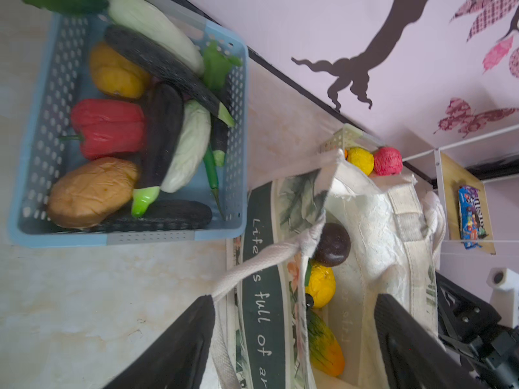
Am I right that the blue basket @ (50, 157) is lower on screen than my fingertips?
No.
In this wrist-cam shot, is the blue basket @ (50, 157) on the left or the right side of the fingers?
Left.
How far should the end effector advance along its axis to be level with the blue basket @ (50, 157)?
154 mm.
